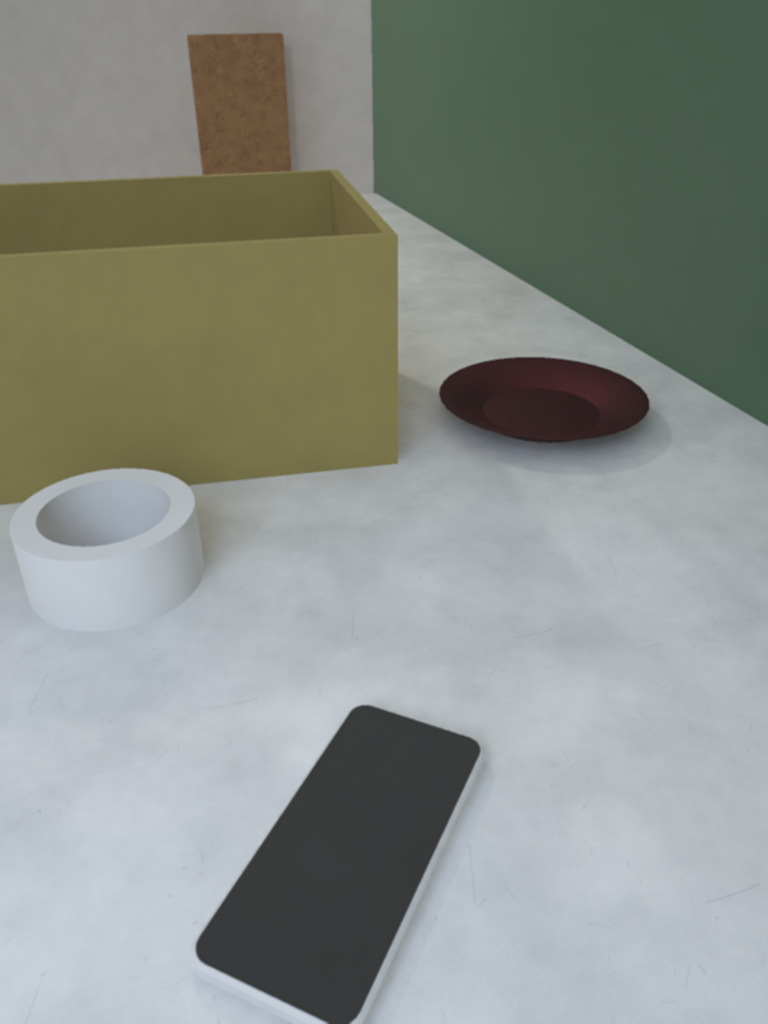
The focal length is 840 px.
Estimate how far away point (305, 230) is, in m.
0.78
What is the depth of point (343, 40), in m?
2.50
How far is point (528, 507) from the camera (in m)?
0.58
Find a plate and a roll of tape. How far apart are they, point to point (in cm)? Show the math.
Plate: pixel (544, 399), depth ≈ 73.0 cm
Roll of tape: pixel (115, 570), depth ≈ 45.4 cm
Difference across the image ≈ 31.3 cm
Depth difference = 73.0 − 45.4 = 27.6 cm
Total distance = √(difference across the image² + depth difference²) = √(31.3² + 27.6²) = 41.7 cm
